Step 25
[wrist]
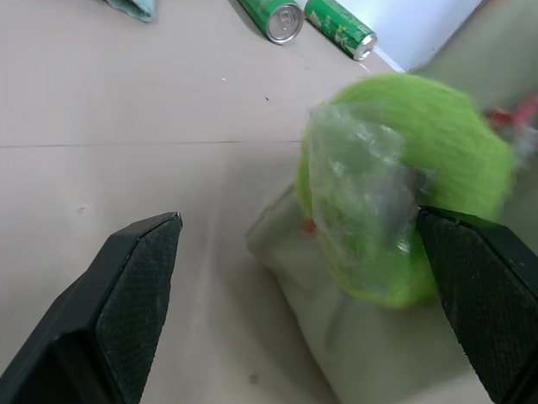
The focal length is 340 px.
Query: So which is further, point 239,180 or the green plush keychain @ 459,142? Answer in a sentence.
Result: Of point 239,180 and the green plush keychain @ 459,142, the camera is farther from point 239,180.
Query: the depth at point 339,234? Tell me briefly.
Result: The camera's distance to point 339,234 comes out to 3.6 inches.
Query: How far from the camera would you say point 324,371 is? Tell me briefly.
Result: Measured from the camera, point 324,371 is 5.7 inches away.
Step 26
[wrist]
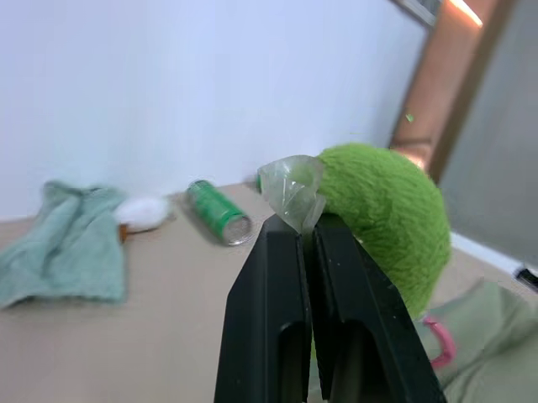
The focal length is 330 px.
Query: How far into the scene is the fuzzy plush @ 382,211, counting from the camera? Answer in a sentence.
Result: Seen from the camera, the fuzzy plush @ 382,211 lies at a depth of 3.6 inches.
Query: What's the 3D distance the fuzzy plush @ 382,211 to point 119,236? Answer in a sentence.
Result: Between the fuzzy plush @ 382,211 and point 119,236, the distance is 16.6 inches.
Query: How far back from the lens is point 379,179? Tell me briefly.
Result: Point 379,179 sits 3.6 inches from the camera.
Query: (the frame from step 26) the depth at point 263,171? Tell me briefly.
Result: The camera is separated from point 263,171 by 3.8 inches.
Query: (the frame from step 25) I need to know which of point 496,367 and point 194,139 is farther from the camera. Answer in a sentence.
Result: Depth comparison of point 496,367 and point 194,139: the farther is point 194,139.
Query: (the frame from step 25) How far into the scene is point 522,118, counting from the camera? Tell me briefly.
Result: From the lens, point 522,118 is about 3.9 inches away.
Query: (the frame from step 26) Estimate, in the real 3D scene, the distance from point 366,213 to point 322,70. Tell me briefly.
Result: The 3D distance between point 366,213 and point 322,70 comes to 31.9 inches.
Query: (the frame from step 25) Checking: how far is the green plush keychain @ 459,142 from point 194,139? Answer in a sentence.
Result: The distance of the green plush keychain @ 459,142 from point 194,139 is about 6.7 inches.
